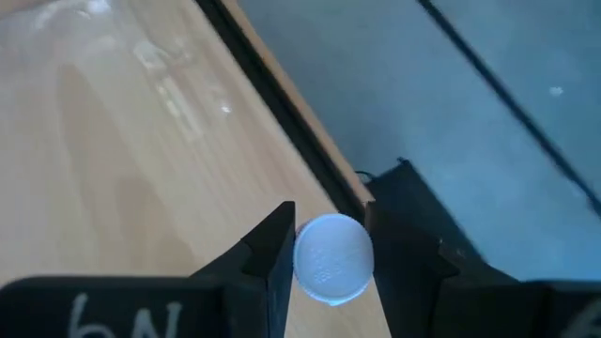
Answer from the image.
- more remote of the cap at pixel (x=334, y=260) and the point at (x=398, y=76): the point at (x=398, y=76)
- depth at the point at (x=96, y=189): 18 centimetres
- the point at (x=357, y=124) vs the point at (x=437, y=30) nearer: the point at (x=357, y=124)
- camera-nearest of the point at (x=403, y=115) and the point at (x=247, y=118): the point at (x=247, y=118)
- range to the point at (x=432, y=125): 134 centimetres
